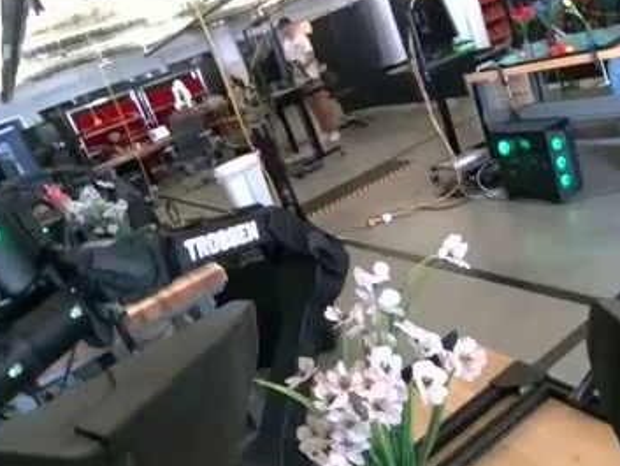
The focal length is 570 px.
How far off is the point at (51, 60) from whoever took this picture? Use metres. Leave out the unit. 5.02
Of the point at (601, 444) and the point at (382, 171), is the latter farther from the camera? Yes
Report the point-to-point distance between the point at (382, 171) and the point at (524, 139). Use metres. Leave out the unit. 2.06
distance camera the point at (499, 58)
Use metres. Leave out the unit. 3.61
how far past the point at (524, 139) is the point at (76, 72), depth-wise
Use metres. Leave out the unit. 1.64
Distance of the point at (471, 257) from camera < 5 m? Yes
